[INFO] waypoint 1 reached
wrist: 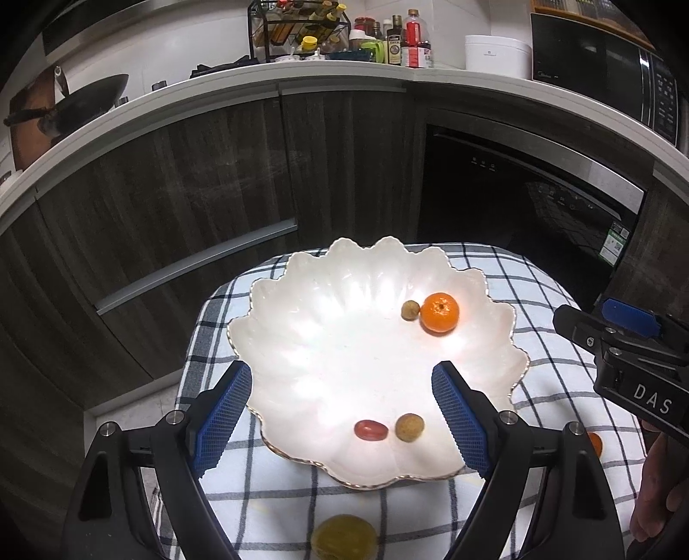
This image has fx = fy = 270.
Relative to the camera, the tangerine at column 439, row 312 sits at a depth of 27.9 centimeters.
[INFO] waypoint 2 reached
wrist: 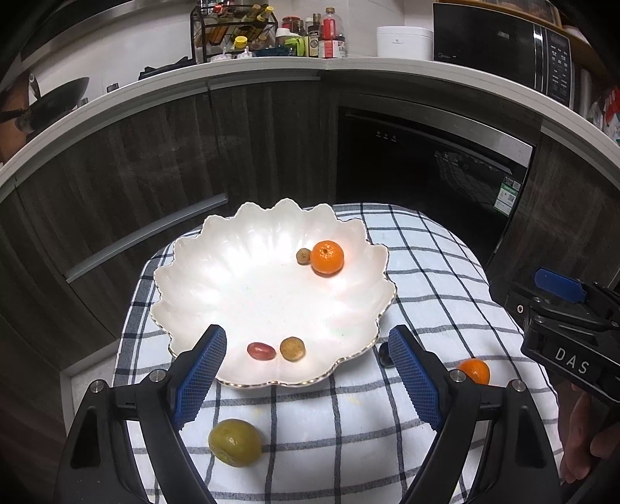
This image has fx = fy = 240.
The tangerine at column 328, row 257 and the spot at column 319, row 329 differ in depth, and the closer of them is the spot at column 319, row 329.
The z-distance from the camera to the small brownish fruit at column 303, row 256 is 33.8 centimeters.
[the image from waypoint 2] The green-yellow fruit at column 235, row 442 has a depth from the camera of 14.7 centimeters.
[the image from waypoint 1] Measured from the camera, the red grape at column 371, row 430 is 20.6 centimeters away.
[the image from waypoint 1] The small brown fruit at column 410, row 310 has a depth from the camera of 30.5 centimeters.
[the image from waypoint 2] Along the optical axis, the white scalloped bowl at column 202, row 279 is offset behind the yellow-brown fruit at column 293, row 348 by 8.0 centimeters.
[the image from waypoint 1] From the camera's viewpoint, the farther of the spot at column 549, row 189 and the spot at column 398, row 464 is the spot at column 549, row 189.
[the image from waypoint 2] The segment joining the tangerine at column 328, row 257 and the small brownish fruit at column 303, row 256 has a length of 4.1 centimeters.
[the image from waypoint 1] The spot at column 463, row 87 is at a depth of 44.5 centimeters.
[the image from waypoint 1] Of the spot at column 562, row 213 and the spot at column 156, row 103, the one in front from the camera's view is the spot at column 156, row 103.
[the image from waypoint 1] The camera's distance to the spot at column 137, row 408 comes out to 68.0 centimeters.
